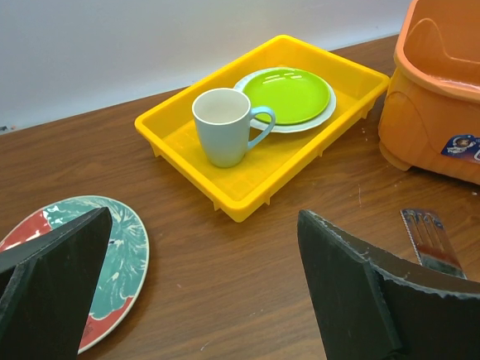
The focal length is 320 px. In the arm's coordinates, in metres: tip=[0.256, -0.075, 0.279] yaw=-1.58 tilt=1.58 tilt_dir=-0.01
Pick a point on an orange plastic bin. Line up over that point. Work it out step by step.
Orange plastic bin: pixel (429, 127)
Spot straight below the gripper: (235, 353)
Offset right in the picture: about 0.259 m
Offset up in the picture: about 0.221 m
Picture right, in the arm's axes = (cos(yaw), sin(yaw)) = (cos(-1.58), sin(-1.58)) = (-0.009, -1.000)
Picture up, in the arm's axes = (-sin(yaw), cos(yaw)) = (1.000, -0.009)
Move = offset right * picture right + offset up * picture up = 0.259 * (-0.009, -1.000) + 0.221 * (1.000, -0.009) = (0.219, -0.261) m
New position = tip + move = (0.256, -0.075) + (0.219, -0.261) = (0.475, -0.336) m
Distance to move = sqrt(0.219^2 + (-0.261)^2) = 0.341 m
Lined up already (within 0.02 m)? 0.341 >= 0.02, so no
